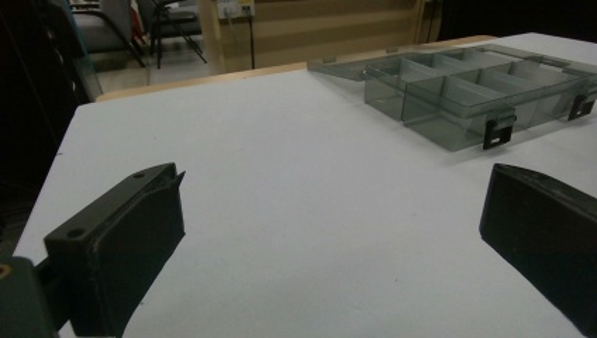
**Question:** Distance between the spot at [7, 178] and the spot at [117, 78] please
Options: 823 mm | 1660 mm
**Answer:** 1660 mm

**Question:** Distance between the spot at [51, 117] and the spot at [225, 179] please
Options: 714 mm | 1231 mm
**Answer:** 1231 mm

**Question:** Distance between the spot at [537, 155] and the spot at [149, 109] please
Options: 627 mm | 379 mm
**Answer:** 379 mm

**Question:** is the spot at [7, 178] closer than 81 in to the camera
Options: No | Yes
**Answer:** Yes

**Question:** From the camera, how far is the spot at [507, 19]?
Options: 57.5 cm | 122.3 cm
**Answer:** 122.3 cm

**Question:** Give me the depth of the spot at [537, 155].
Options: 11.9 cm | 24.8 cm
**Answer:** 24.8 cm

